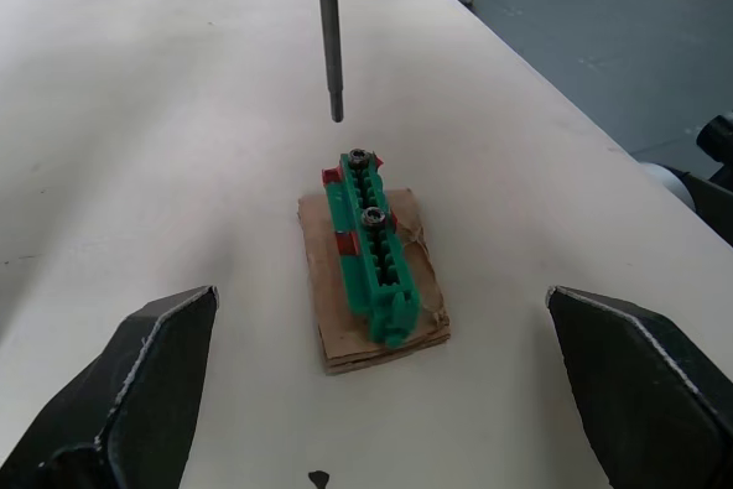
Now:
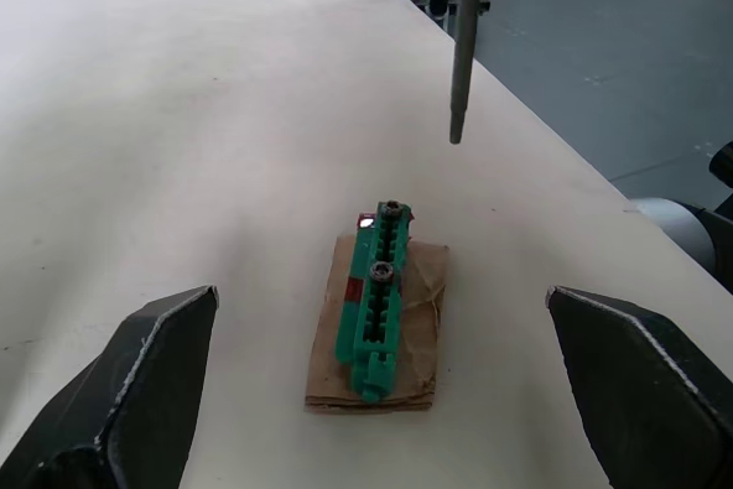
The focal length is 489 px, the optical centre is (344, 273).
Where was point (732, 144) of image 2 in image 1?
[719, 117]
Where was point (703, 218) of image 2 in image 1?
[688, 181]
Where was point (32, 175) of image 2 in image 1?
[29, 109]
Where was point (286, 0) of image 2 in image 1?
out of view
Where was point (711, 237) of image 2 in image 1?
[693, 197]
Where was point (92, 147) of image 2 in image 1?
[88, 85]
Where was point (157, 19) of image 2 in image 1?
out of view
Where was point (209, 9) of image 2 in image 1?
out of view
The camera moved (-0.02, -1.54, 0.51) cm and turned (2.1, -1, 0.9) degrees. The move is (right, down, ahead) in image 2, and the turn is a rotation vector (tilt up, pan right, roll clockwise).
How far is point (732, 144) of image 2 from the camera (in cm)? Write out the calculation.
Same point in image 1: (719, 117)
Lens distortion: too large to triangulate
Depth: about 41.6 cm
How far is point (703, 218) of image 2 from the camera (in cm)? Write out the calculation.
Same point in image 1: (688, 181)
Lens distortion: too large to triangulate
Depth: about 27.3 cm
